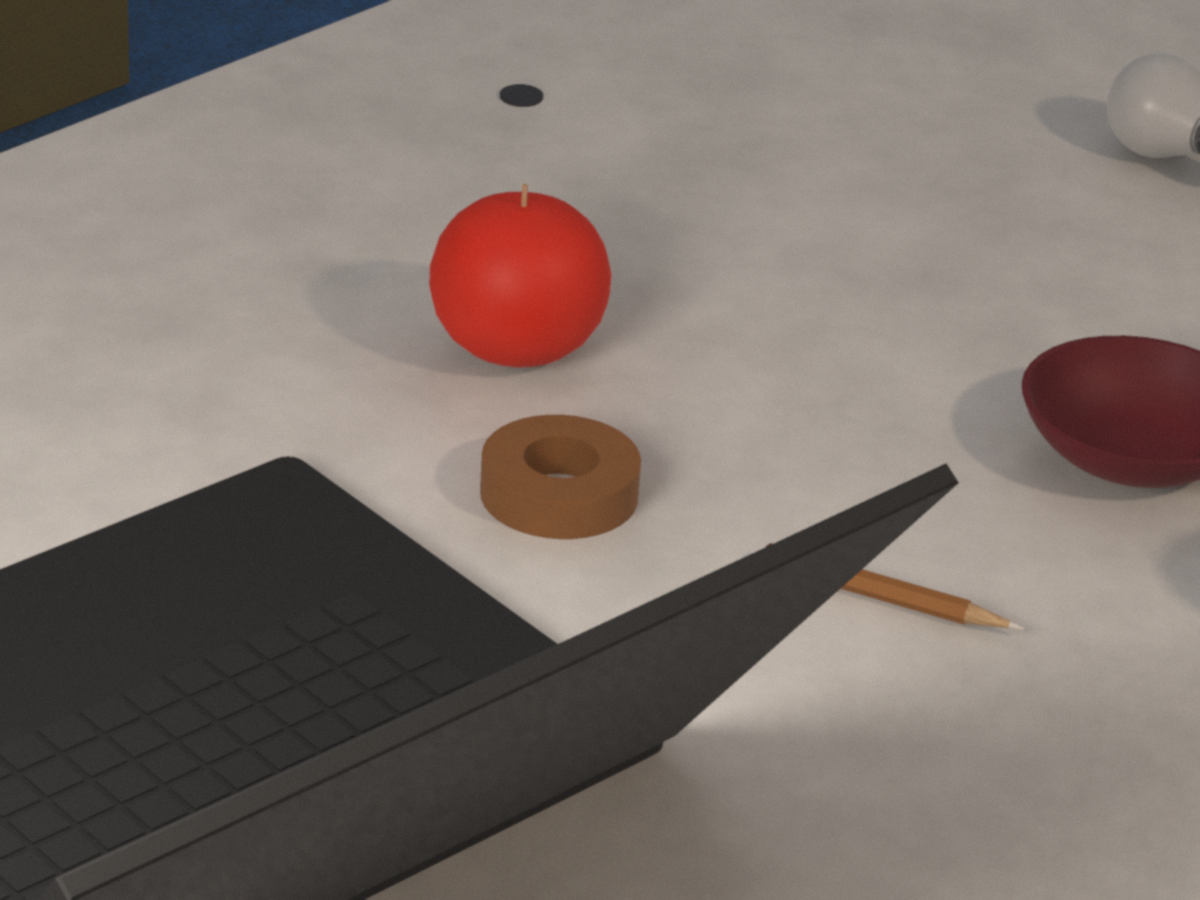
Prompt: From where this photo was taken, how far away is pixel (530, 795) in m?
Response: about 1.26 m

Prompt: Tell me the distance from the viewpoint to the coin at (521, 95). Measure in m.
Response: about 1.78 m

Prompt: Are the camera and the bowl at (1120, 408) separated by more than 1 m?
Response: yes

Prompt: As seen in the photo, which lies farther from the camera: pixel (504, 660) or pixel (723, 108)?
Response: pixel (723, 108)

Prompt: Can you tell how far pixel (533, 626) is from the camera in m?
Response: about 1.38 m

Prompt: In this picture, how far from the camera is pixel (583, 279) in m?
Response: about 1.53 m

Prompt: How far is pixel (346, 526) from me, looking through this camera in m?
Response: about 1.43 m

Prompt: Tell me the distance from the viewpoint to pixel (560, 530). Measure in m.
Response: about 1.45 m

